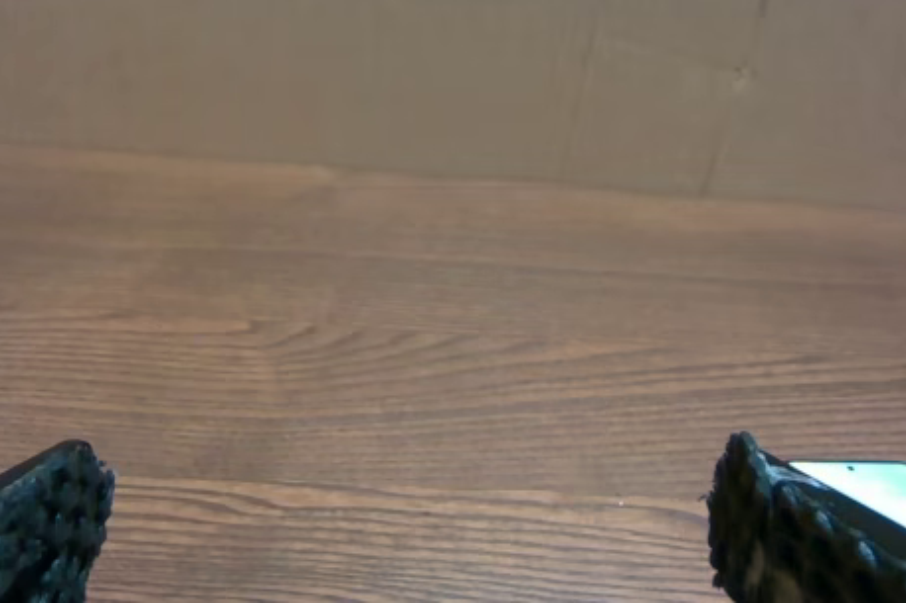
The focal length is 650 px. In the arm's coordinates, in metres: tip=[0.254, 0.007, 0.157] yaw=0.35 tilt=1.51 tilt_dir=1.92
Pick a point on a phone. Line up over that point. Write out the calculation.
Phone: pixel (893, 487)
Spot straight below the gripper: below the picture
Offset right in the picture ≈ 0.252 m
Offset up in the picture ≈ 0.150 m
Picture right, in the arm's axes = (cos(yaw), sin(yaw)) = (cos(0.35), sin(0.35)) = (0.939, 0.343)
Picture up, in the arm's axes = (-sin(yaw), cos(yaw)) = (-0.343, 0.939)
Move = offset right × picture right + offset up × picture up = 0.252 × (0.939, 0.343) + 0.150 × (-0.343, 0.939) = (0.185, 0.227) m
Target = tip + move = (0.254, 0.007) + (0.185, 0.227) = (0.439, 0.234) m
Distance to move = √(0.185² + 0.227²) = 0.293 m
Lined up already (within 0.02 m)? 0.293 ≥ 0.02, so no
